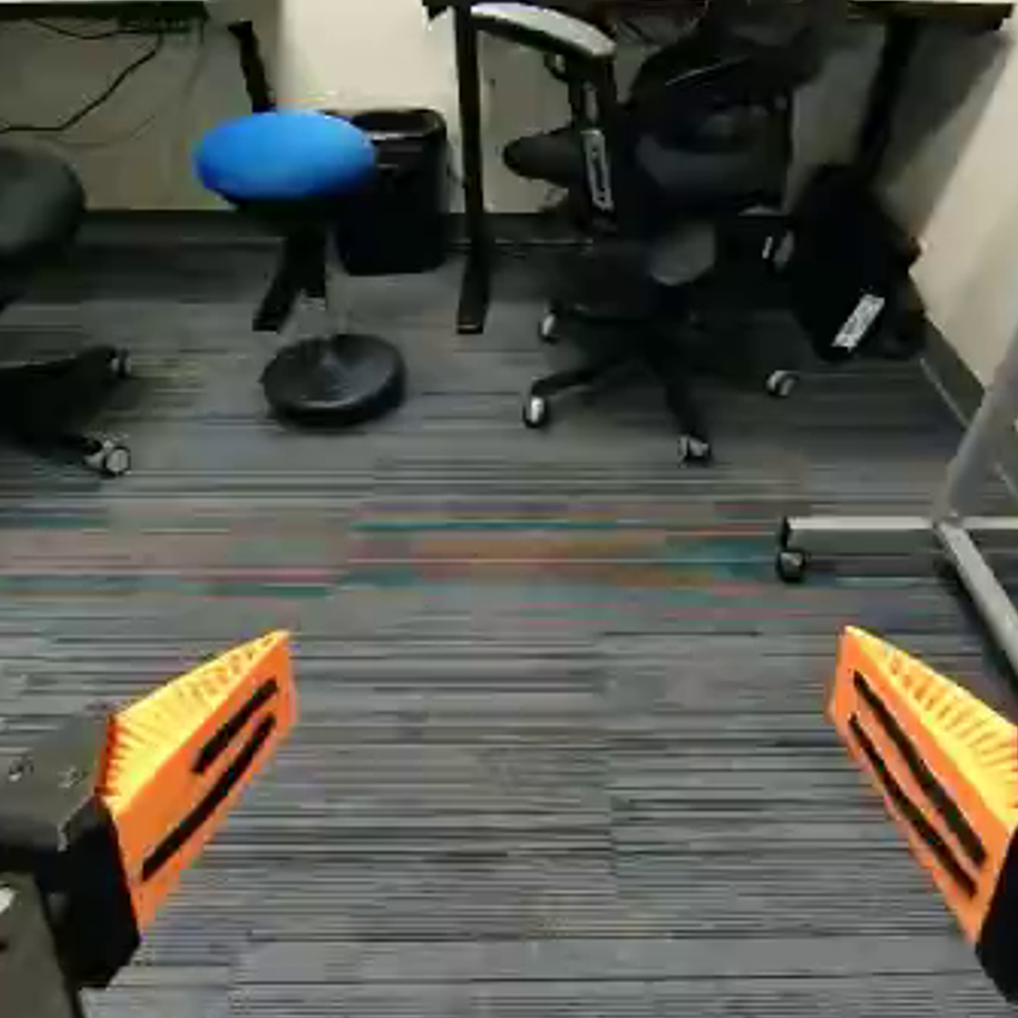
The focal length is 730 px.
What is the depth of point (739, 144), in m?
1.328
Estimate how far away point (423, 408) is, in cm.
173.0
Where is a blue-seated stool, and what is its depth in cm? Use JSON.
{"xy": [293, 168], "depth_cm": 127.1}
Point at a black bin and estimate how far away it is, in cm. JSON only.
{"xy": [393, 226], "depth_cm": 216.8}
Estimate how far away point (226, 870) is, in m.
0.946
